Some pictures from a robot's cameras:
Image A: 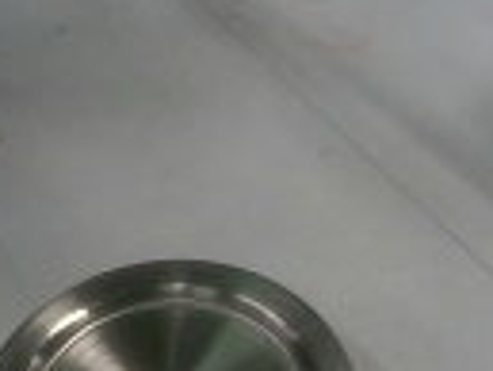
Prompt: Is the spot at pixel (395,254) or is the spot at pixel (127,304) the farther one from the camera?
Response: the spot at pixel (395,254)

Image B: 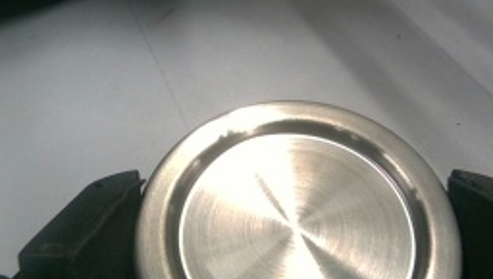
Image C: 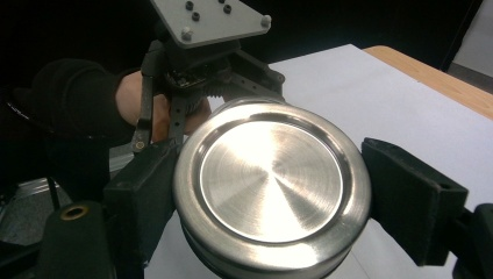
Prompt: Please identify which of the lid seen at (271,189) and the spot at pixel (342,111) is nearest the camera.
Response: the lid seen at (271,189)

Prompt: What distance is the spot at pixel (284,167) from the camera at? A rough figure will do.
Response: around 8cm

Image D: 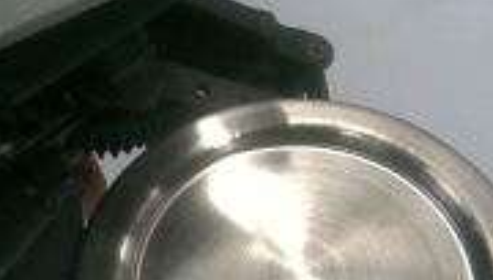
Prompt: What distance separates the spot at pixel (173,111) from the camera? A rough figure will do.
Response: around 13cm

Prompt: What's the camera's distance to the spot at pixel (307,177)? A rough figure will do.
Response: around 9cm

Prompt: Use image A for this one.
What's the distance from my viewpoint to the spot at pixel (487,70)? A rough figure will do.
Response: around 24cm

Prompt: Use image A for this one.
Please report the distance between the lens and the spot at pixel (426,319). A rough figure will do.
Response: around 18cm

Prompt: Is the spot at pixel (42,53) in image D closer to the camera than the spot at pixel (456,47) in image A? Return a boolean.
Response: true

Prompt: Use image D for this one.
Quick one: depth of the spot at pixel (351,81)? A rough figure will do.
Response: around 38cm

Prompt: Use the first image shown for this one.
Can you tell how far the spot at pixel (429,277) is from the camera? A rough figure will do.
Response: around 19cm

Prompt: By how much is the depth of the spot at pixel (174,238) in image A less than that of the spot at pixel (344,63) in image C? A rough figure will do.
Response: 32cm

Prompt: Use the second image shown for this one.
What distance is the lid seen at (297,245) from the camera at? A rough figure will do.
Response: around 8cm

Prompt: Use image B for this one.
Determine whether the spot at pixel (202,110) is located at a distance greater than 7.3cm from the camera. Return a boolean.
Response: true

